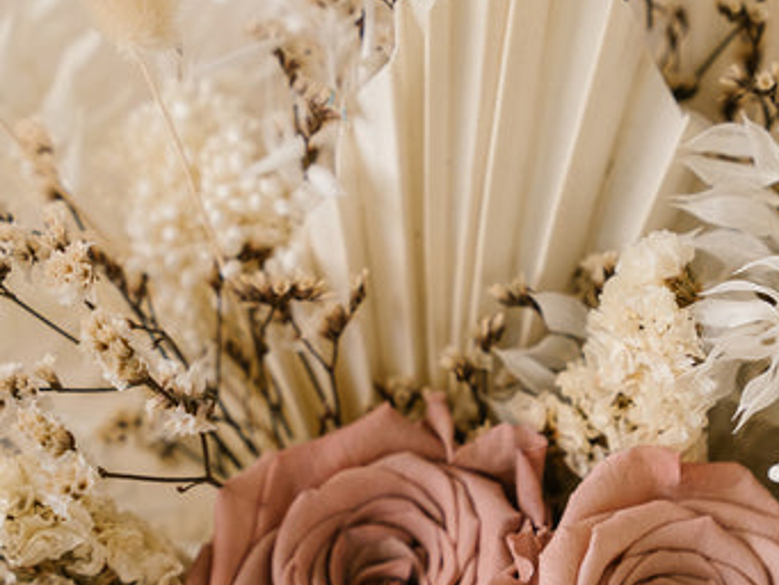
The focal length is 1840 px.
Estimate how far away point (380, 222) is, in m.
0.31
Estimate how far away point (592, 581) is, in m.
0.28
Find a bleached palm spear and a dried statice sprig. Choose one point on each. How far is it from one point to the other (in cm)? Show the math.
Bleached palm spear: pixel (492, 151), depth ≈ 30.1 cm
Dried statice sprig: pixel (631, 364), depth ≈ 28.5 cm
Difference in the image plane ≈ 4.2 cm
Depth difference = 30.1 − 28.5 = 1.6 cm
Total distance = √(difference in the image plane² + depth difference²) = √(4.2² + 1.6²) = 4.5 cm
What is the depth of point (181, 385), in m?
0.28
